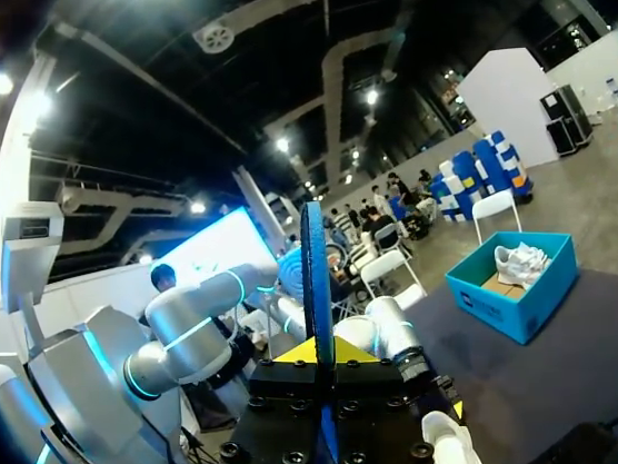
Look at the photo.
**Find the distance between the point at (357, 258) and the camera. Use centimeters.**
About 331.1 cm from the camera.

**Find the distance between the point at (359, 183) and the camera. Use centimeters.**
About 687.9 cm from the camera.

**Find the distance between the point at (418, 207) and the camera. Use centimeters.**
About 517.5 cm from the camera.

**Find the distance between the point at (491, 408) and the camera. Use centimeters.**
About 25.7 cm from the camera.

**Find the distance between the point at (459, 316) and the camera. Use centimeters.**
About 63.4 cm from the camera.

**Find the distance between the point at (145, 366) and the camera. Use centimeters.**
About 34.9 cm from the camera.

